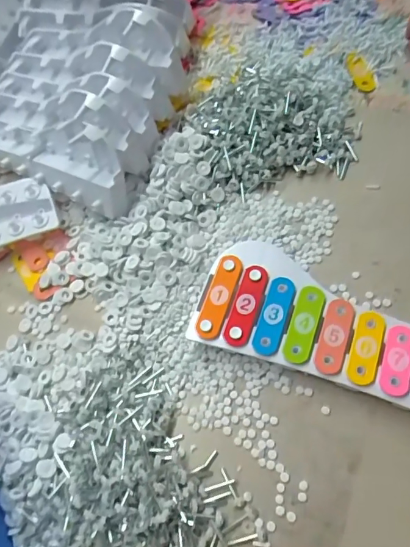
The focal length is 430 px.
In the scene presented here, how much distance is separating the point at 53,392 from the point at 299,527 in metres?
0.260

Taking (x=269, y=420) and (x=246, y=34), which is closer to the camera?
(x=269, y=420)

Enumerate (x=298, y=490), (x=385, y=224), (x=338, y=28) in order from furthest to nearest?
(x=338, y=28)
(x=385, y=224)
(x=298, y=490)

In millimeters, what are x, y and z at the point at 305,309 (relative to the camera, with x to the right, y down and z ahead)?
(91, 32, 388)

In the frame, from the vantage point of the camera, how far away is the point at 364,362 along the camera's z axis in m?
0.360

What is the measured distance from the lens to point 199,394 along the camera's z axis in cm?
41.1

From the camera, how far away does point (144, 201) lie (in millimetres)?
470

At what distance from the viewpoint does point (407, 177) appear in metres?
0.468

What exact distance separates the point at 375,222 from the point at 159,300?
24.3cm

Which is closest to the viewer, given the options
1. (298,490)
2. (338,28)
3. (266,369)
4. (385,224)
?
(298,490)

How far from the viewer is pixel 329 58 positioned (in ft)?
1.783

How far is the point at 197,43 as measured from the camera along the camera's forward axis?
596mm

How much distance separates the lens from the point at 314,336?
0.376 metres

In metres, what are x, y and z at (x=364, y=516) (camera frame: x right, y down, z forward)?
(0.130, 0.199, 0.350)

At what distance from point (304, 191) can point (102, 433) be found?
0.325 metres

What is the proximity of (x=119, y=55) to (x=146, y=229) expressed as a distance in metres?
0.178

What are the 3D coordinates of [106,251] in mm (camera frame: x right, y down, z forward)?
(-106, -24, 460)

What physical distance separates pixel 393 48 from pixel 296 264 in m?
0.328

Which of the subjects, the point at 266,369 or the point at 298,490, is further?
the point at 266,369

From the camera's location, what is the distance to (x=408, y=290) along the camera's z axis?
419 millimetres

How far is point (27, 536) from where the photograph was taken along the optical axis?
37.6 centimetres

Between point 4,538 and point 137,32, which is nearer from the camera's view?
point 4,538

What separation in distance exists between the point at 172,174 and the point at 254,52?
23.0 cm
